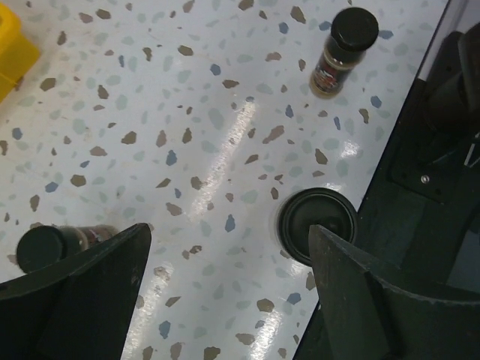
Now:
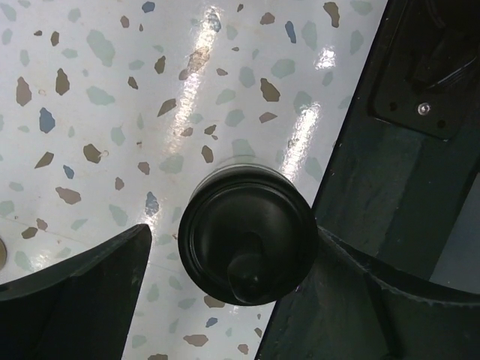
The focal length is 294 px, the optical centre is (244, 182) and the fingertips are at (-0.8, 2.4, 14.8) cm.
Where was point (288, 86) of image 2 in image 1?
[333, 156]
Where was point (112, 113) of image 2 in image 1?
[215, 159]
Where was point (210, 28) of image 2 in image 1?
[286, 115]
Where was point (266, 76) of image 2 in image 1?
[319, 148]
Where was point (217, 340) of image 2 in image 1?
[262, 341]
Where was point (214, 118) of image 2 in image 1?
[282, 170]
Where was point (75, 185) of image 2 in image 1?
[179, 203]
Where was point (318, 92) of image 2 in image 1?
[353, 162]
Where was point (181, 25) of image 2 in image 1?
[269, 111]
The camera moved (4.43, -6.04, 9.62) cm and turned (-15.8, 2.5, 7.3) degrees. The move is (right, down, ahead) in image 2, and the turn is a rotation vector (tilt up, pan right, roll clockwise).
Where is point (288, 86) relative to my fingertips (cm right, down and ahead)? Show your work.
Match in image 1: (333, 156)
Lens distortion: small
Corrected for the turn = (333, 156) rotated by (15.8, -2.5, -7.3) degrees = (315, 60)
Parallax in x = 315 - 288 = 27 px
Pixels from centre = 315 - 244 = 71 px
Depth = (focal length * move right - pixels from centre * move ahead) / parallax = (294 * 4.43 - 71 * 9.62) / 27 = (1302.42 - 683.02) / 27 = 619.4 / 27 = 22.9 cm
Right of the camera = (x - centre x) * depth / focal length = (288 - 244) * 22.9 / 294 = 3.4 cm
Down from the camera = (y - centre y) * depth / focal length = (86 - 182) * 22.9 / 294 = -7.5 cm
Offset = (right, down, depth) - fingertips = (3.4, -7.5, 22.9) - (-0.8, 2.4, 14.8) = (4.2, -9.9, 8.1) cm
Between the fingers? no
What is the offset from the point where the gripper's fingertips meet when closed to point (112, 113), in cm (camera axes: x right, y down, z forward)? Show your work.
Match in image 1: (215, 159)
Lens distortion: small
Corrected for the turn = (215, 159) rotated by (15.8, -2.5, -7.3) degrees = (191, 78)
Parallax in x = 191 - 112 = 79 px
Pixels from centre = 191 - 244 = -53 px
Depth = (focal length * move right - pixels from centre * move ahead) / parallax = (294 * 4.43 - (-53) * 9.62) / 79 = (1302.42 - (-509.86)) / 79 = 1812.28 / 79 = 22.9 cm
Right of the camera ≈ -10.5 cm
Down from the camera ≈ -5.4 cm
Offset = (right, down, depth) - fingertips = (-10.5, -5.4, 22.9) - (-0.8, 2.4, 14.8) = (-9.7, -7.8, 8.1) cm
Between the fingers? no
